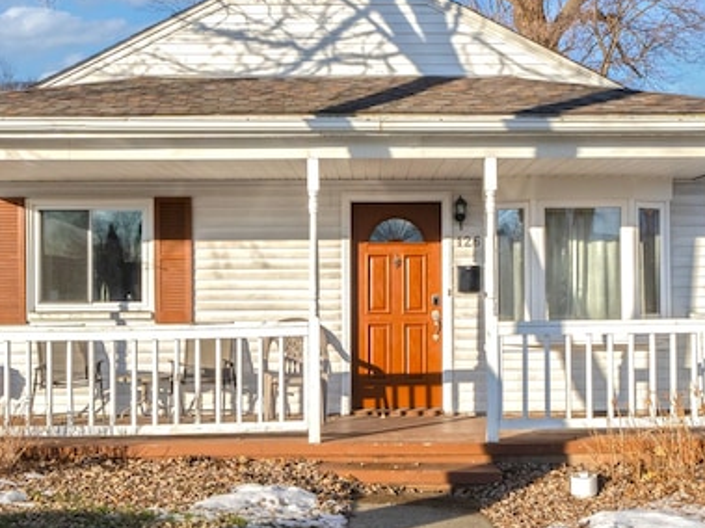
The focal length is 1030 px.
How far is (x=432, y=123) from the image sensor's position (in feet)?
27.2

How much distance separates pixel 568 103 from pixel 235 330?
11.4 ft

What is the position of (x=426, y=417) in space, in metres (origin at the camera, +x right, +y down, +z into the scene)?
(0.71, 1.45, 9.70)

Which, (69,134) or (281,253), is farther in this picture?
(281,253)

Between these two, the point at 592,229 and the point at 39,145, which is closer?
the point at 39,145

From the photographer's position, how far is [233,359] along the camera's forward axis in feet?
31.8

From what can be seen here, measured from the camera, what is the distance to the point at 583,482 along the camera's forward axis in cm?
716

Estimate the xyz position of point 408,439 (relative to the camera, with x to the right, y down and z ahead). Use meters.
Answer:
(0.46, 1.44, 8.37)

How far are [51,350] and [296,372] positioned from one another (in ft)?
7.30

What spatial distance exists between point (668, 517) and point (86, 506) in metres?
3.75

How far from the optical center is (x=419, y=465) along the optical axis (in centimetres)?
798

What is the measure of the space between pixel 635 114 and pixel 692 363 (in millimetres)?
2150

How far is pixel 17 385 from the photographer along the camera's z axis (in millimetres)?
9944

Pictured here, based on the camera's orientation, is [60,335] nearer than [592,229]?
Yes

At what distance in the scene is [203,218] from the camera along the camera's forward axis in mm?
10222

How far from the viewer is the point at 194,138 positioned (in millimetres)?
8443

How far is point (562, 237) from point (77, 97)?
4795mm

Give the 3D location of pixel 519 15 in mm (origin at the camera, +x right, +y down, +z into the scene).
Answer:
(3607, -5310, 22112)

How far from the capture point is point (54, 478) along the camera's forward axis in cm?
771

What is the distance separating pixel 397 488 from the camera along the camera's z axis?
7.90m

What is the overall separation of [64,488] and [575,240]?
17.8 feet
